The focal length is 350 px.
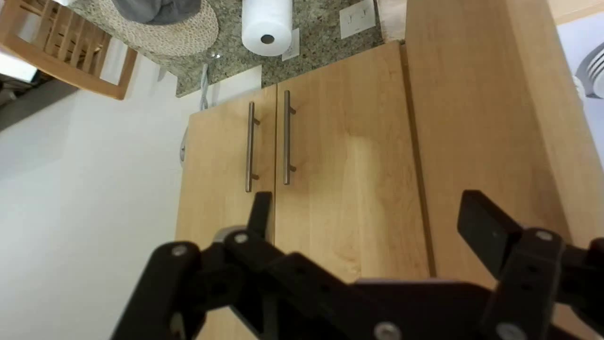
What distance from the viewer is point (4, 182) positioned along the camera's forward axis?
2160mm

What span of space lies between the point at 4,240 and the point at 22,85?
3.797ft

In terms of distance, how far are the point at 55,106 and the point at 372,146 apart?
2298 millimetres

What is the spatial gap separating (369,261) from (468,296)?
1.520ft

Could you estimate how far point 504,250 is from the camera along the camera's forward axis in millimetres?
128

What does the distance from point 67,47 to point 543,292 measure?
1.786 m

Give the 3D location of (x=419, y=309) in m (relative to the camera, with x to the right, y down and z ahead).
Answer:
(0.029, 0.034, 0.086)

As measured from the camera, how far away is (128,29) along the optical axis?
3.971 ft

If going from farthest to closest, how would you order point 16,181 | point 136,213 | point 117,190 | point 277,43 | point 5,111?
point 5,111 > point 16,181 > point 117,190 > point 136,213 > point 277,43

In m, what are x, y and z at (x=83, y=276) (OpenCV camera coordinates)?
(-0.916, 0.437, 1.439)

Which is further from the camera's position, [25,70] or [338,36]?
[25,70]

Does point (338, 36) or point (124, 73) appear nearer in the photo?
point (338, 36)

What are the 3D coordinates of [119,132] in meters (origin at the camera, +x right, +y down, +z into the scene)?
(-0.887, -0.181, 1.661)

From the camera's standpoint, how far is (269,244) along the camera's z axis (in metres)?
0.112

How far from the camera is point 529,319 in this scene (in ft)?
0.238

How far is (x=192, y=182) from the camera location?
0.805 metres

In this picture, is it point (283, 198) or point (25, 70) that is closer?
point (283, 198)

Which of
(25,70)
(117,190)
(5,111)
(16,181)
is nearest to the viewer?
(117,190)

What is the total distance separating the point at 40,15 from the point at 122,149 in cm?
63.3

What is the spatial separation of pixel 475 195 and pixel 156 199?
54.40 inches

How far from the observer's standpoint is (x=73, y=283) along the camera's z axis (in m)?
1.456

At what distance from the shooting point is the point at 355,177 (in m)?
0.594

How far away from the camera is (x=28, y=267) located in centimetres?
168.2
